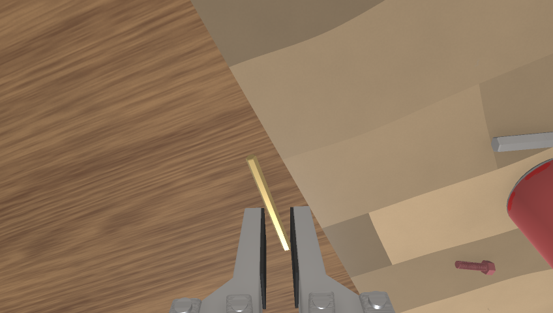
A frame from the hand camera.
Q1. Estimate the distance between the camera and the bolt @ column 481, row 266. Reply in plain English.
A1. The bolt @ column 481, row 266 has a depth from the camera of 22.3 centimeters.

Q2. If you measured from the camera, how much farther would pixel column 87, row 182 be than pixel column 76, row 81? Reply in plain English.
A2. Measured from the camera, pixel column 87, row 182 sits behind pixel column 76, row 81 by 3.1 centimeters.

Q3. If I'm looking through this camera, how far away is pixel column 190, row 289? Reply in plain English.
A3. The camera sees pixel column 190, row 289 at a depth of 23.8 centimeters.

Q4. What's the range from the camera to pixel column 82, row 223? Reply in plain English.
A4. Looking through the camera, pixel column 82, row 223 is about 20.2 centimeters away.

